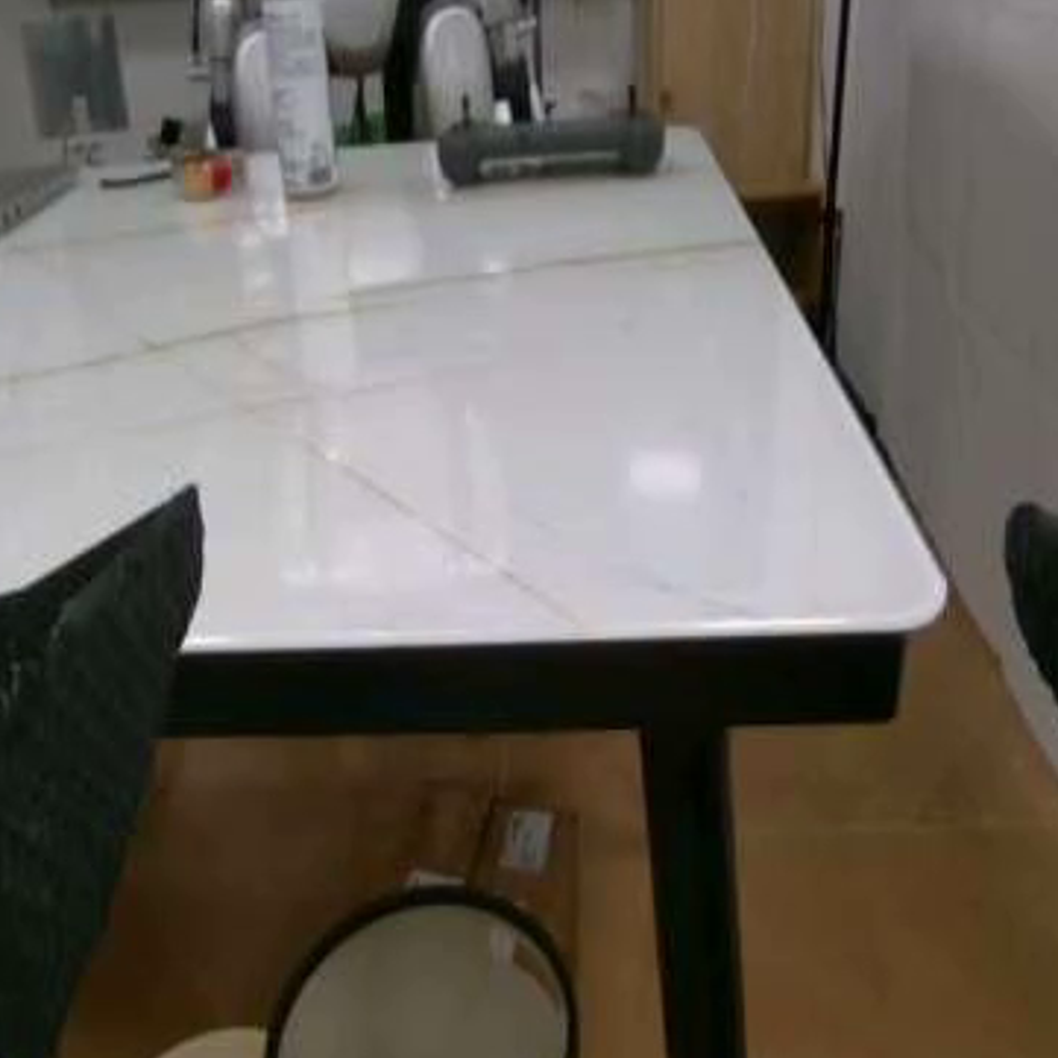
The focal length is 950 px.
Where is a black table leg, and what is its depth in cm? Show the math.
Pixel: (698, 845)
Edges: (657, 940), (735, 933)
Size in pixels = √((735 − 657)² + (940 − 933)²) = 78 px
True size ≈ 4.2 cm
Depth = focal length × true size / size in pixels = 950 × 4.2 / 78 = 51.2 cm
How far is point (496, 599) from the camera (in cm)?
39.6
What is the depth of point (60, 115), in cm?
223.1
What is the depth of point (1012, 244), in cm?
144.7
